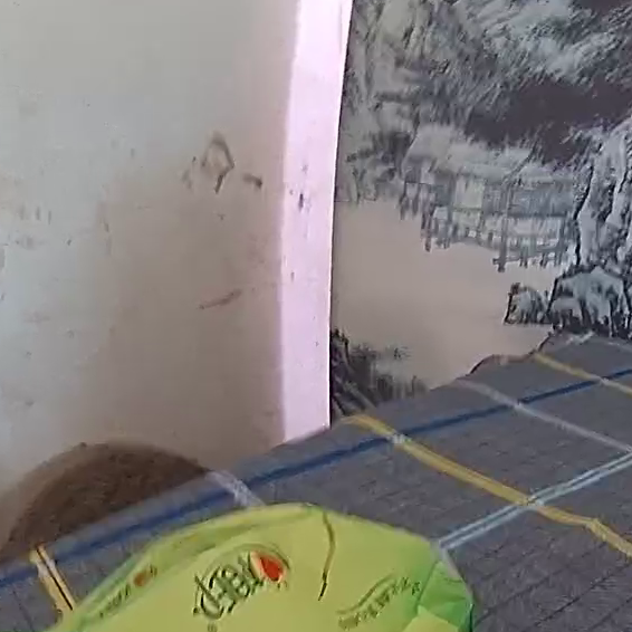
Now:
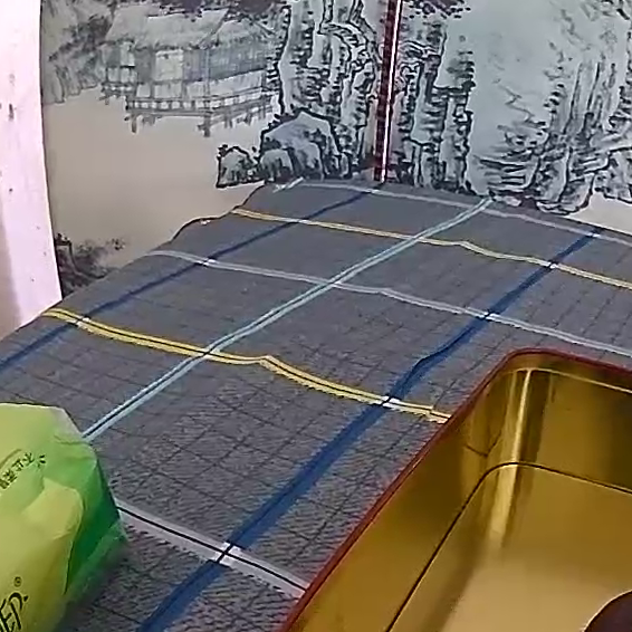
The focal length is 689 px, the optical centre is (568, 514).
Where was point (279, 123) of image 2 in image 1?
[574, 273]
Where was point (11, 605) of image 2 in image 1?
out of view
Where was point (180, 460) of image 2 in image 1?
[515, 605]
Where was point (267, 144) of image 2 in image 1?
[560, 291]
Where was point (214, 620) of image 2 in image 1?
out of view
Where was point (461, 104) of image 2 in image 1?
out of view
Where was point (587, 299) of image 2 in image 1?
out of view
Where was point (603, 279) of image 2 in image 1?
out of view
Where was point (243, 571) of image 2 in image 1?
out of view
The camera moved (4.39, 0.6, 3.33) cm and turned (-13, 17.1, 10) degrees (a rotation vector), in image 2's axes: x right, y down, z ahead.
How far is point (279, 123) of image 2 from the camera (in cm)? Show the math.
Match in image 1: (574, 273)
Lens distortion: too large to triangulate
Estimated depth: about 59.0 cm
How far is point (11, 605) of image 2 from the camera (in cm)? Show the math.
Match in image 1: out of view, so can't triangulate
Estimated depth: about 12.4 cm
